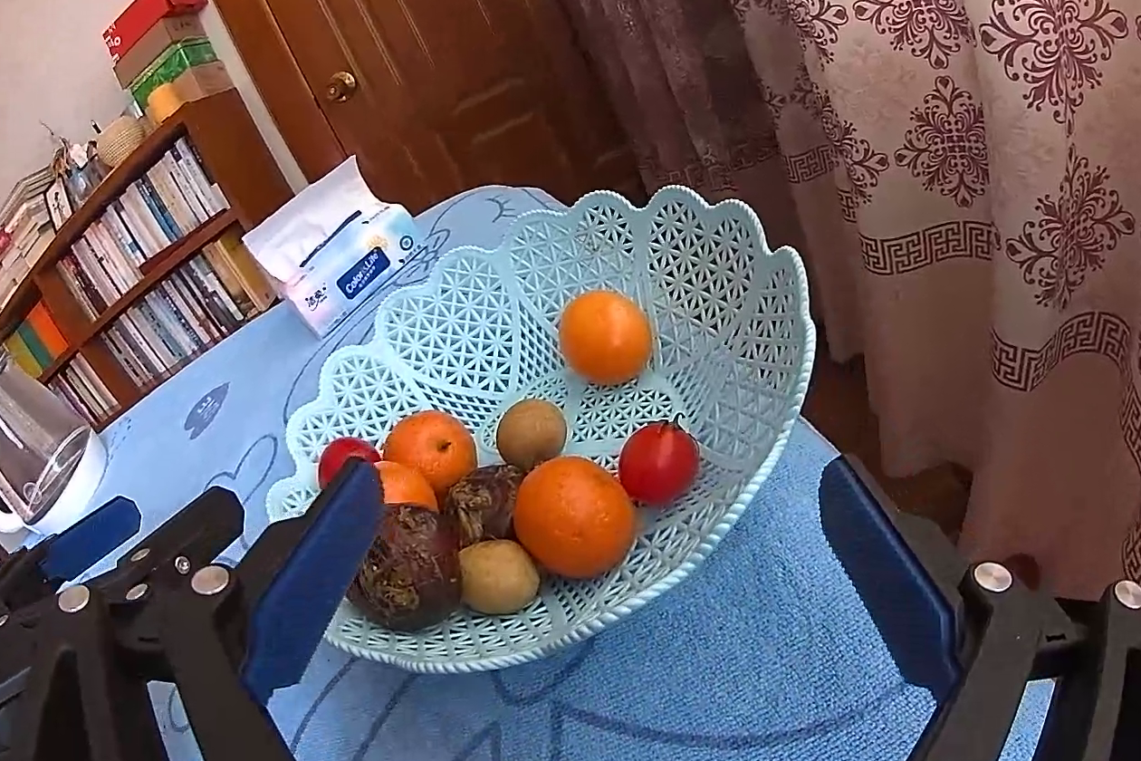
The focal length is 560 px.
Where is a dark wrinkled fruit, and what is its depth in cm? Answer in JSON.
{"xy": [408, 582], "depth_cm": 13.7}
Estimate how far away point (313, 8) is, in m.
1.059
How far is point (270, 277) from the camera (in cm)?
43.2
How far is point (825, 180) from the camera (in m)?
0.838
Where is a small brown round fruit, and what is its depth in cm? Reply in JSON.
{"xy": [534, 427], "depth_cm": 20.7}
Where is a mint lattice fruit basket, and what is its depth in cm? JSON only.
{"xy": [468, 341], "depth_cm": 27.9}
